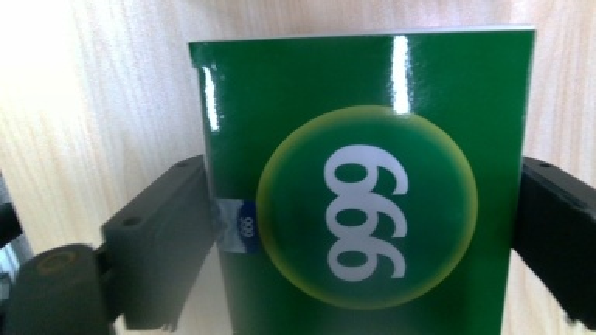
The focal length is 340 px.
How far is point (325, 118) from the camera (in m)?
0.075
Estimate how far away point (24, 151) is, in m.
0.166
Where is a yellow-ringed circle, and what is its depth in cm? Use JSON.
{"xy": [365, 118], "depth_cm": 7.5}
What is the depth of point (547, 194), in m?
0.075
